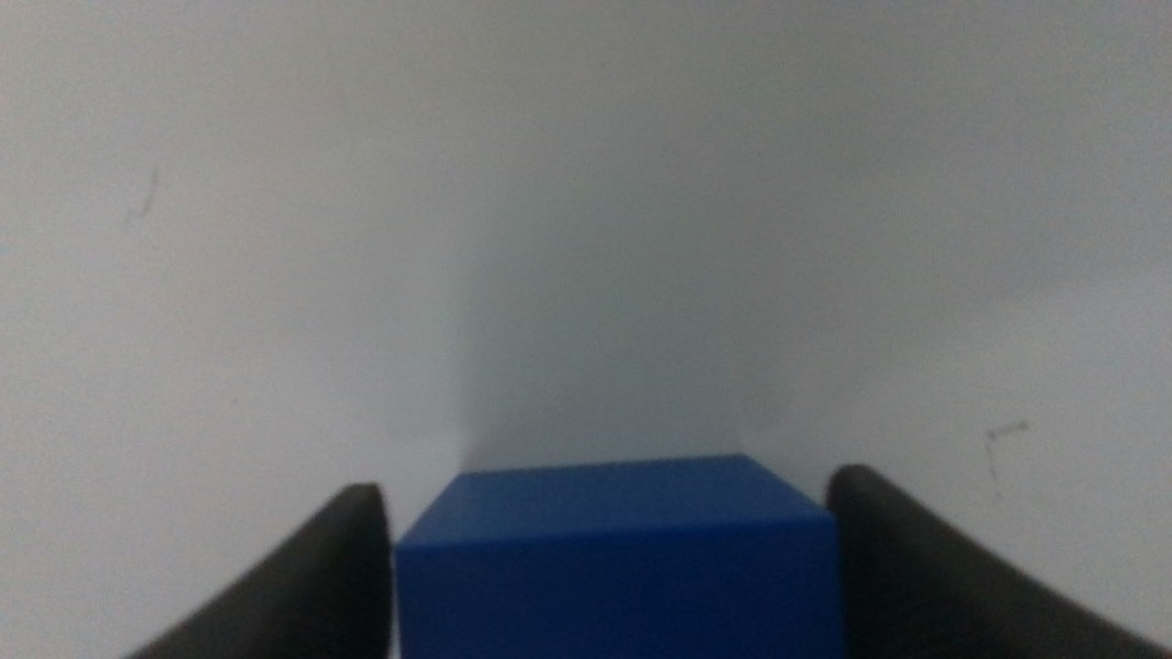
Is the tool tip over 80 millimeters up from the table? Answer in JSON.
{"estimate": false}
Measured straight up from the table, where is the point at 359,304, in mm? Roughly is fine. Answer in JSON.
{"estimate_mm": 0}
